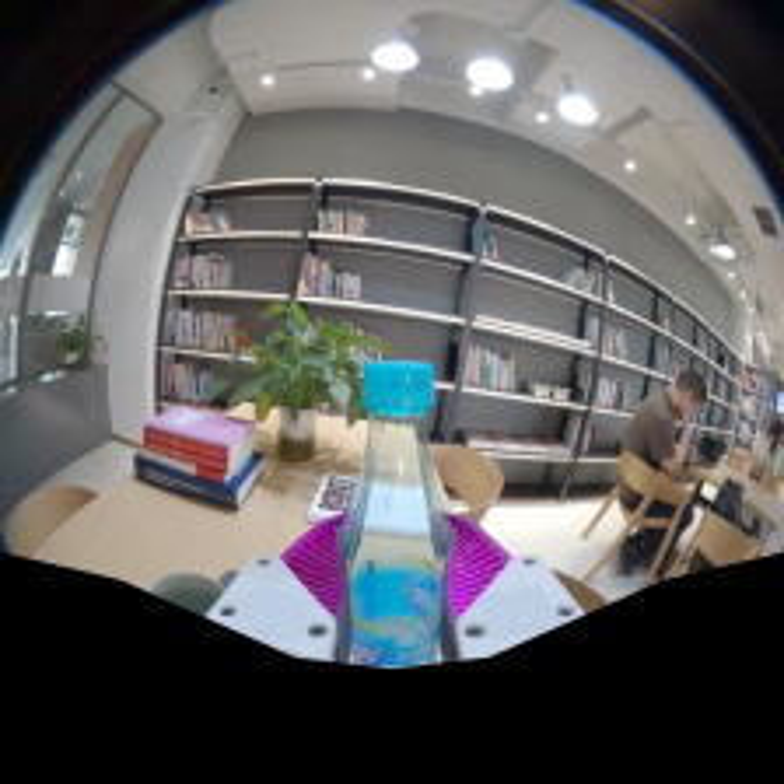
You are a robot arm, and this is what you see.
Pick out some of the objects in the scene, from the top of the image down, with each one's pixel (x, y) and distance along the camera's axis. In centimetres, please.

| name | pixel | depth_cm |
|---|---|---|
| black metal bookshelf | [635, 330] | 219.6 |
| green potted plant | [302, 365] | 56.8 |
| wooden chair | [470, 474] | 97.0 |
| dark blue book | [229, 495] | 43.8 |
| wooden chair | [586, 600] | 33.1 |

